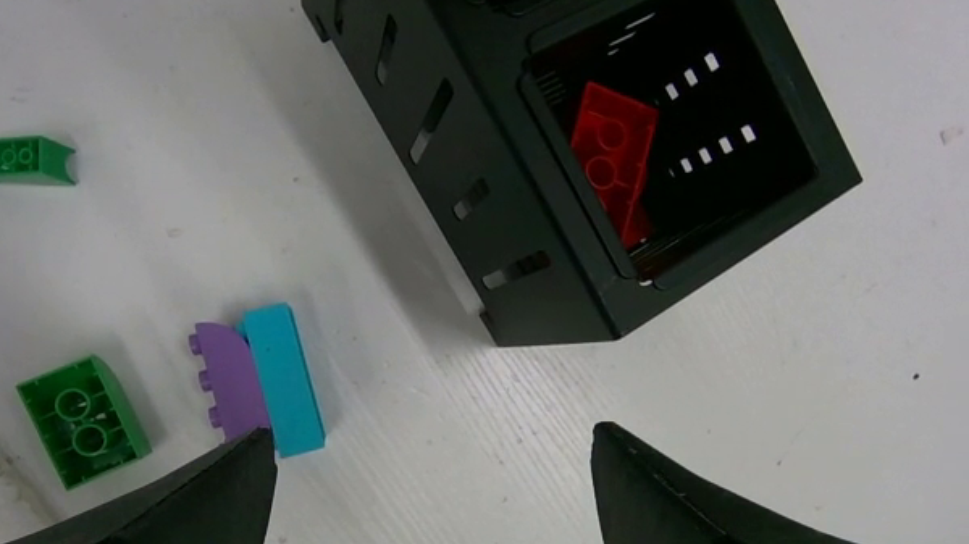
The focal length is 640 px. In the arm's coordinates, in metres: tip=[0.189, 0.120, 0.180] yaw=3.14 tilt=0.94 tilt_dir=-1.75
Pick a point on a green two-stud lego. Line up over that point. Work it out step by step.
Green two-stud lego: at (29, 159)
Where the gripper would land: (369, 415)
Error right in the picture ≈ -0.141 m
Error up in the picture ≈ 0.110 m
Picture right, in the arm's axes = (cos(yaw), sin(yaw)) = (cos(3.14), sin(3.14)) = (-1.000, 0.002)
Picture up, in the arm's axes = (-sin(yaw), cos(yaw)) = (-0.002, -1.000)
Move = error right · picture right + error up · picture up = -0.141 · (-1.000, 0.002) + 0.110 · (-0.002, -1.000) = (0.141, -0.110) m
Target = tip + move = (0.189, 0.120) + (0.141, -0.110) = (0.330, 0.010) m
Length of the move = √(0.141² + (-0.110)²) = 0.179 m
Already lined up (within 0.02 m)? 0.179 ≥ 0.02, so no
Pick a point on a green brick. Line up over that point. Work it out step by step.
Green brick: at (81, 410)
Where the gripper would land: (369, 415)
Error right in the picture ≈ -0.121 m
Error up in the picture ≈ 0.006 m
Picture right, in the arm's axes = (cos(yaw), sin(yaw)) = (cos(3.14), sin(3.14)) = (-1.000, 0.002)
Picture up, in the arm's axes = (-sin(yaw), cos(yaw)) = (-0.002, -1.000)
Move = error right · picture right + error up · picture up = -0.121 · (-1.000, 0.002) + 0.006 · (-0.002, -1.000) = (0.121, -0.006) m
Target = tip + move = (0.189, 0.120) + (0.121, -0.006) = (0.310, 0.114) m
Length of the move = √(0.121² + (-0.006)²) = 0.121 m
Already lined up (within 0.02 m)? 0.121 ≥ 0.02, so no
